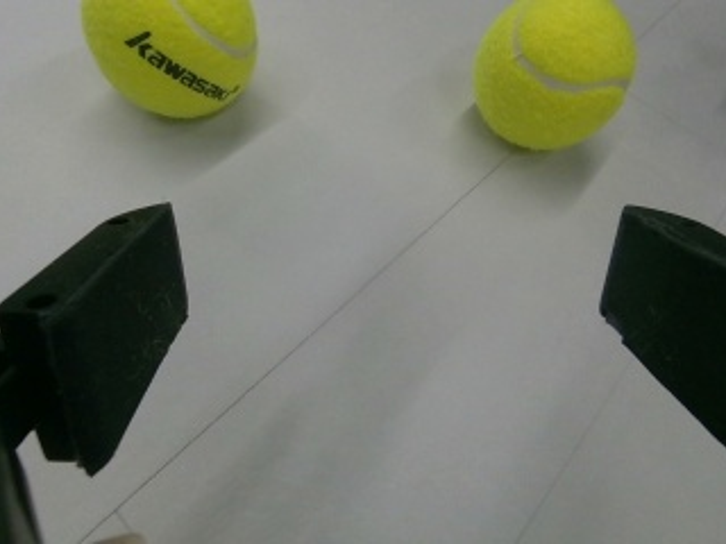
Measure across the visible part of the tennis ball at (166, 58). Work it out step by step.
True size ≈ 5.9 cm
Edge pixels: (96, 58), (255, 58)
Apparent size = 255 - 96 = 159 px
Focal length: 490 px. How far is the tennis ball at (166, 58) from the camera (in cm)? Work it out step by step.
Distance from the camera = focal length · true size / apparent size = 490 · 5.9 / 159 = 18.2 cm
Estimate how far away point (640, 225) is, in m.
0.087
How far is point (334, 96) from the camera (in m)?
0.240
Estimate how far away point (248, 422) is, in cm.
15.6
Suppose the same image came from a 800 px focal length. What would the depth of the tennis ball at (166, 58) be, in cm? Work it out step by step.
Distance from the camera = focal length · true size / apparent size = 800 · 5.9 / 159 = 29.7 cm
